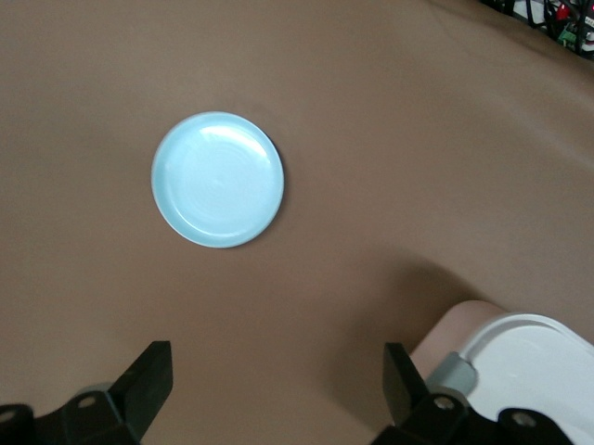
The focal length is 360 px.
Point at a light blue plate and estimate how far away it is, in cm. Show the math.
Position in the image: (217, 167)
Opposite edges: (217, 112), (217, 247)
Size in pixels = 247 - 112 = 135 px
True size: about 18.6 cm
Distance = focal length * true size / size in pixels = 360 * 18.6 / 135 = 49.6 cm
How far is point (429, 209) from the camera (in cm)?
49.6
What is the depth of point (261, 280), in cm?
52.4
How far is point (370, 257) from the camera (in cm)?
50.9
